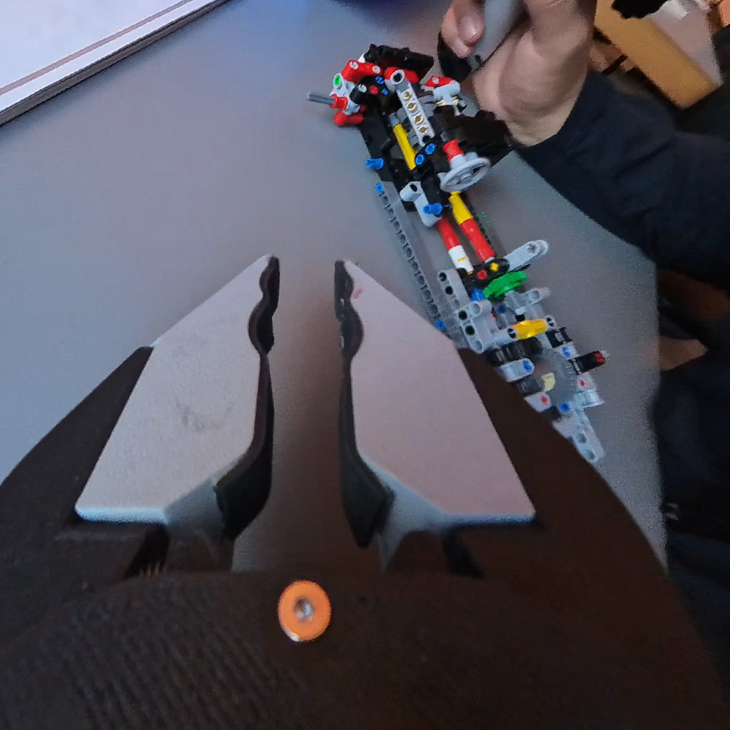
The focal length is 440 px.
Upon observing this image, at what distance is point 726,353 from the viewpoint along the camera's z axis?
29.3cm

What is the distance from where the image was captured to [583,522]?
71mm

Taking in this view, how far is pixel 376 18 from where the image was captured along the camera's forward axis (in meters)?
0.294

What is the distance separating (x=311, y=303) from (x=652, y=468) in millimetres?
227

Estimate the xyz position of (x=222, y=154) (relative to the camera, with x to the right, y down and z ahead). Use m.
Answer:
(-0.067, -0.099, 0.186)

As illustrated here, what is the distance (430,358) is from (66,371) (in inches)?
4.47

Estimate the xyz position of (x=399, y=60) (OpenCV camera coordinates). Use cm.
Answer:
(1.9, -17.5, 23.3)

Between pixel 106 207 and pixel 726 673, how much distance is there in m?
0.326

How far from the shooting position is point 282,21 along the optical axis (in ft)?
0.777

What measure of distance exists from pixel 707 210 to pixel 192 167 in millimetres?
368

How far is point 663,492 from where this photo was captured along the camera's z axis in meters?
0.288

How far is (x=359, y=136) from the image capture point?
242mm

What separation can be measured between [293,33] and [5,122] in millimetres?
177

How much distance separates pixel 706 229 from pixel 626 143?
95 millimetres

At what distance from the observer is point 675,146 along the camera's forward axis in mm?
332

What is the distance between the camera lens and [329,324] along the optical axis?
0.632 feet

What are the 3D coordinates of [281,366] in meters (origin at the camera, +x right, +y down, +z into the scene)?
(-0.035, -0.001, 0.174)

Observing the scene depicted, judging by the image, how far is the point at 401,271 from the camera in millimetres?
227
